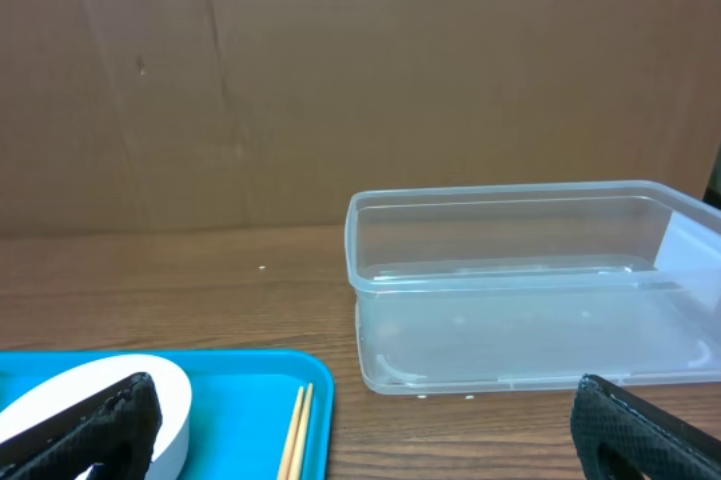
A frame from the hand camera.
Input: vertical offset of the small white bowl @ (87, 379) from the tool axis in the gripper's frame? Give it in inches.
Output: down by 5.5
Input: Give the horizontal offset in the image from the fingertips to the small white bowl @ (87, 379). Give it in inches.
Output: left by 7.5
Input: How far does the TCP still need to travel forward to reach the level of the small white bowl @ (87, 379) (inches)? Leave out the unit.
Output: 6.1
